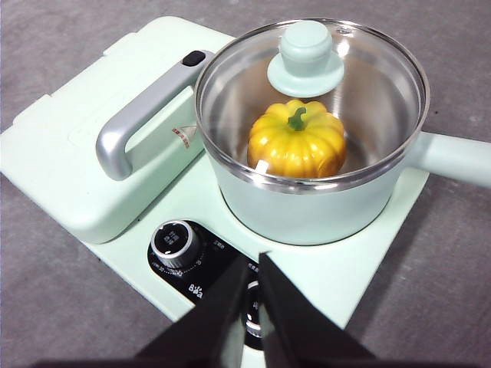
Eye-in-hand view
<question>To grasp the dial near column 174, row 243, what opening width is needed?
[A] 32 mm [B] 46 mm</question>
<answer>A</answer>
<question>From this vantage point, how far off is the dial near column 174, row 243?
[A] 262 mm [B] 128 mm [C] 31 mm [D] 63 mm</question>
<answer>A</answer>
